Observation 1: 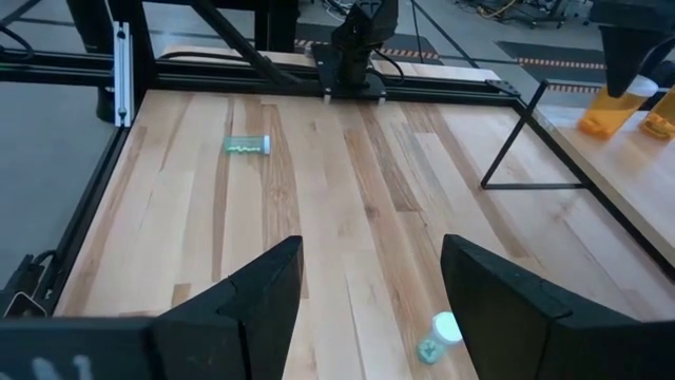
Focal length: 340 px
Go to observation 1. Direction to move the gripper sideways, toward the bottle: right.
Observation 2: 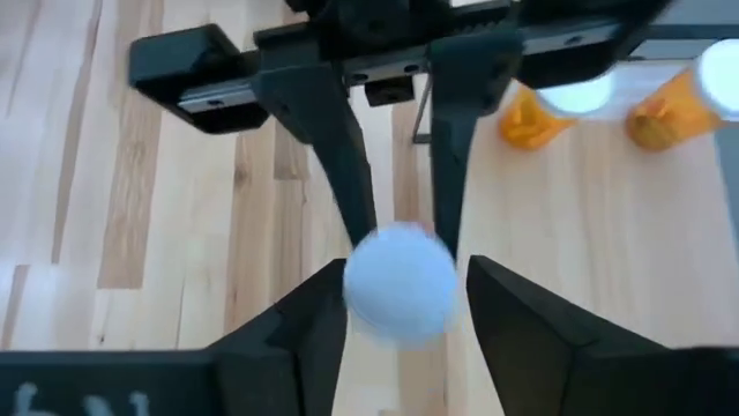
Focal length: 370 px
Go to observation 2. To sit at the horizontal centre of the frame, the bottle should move left.
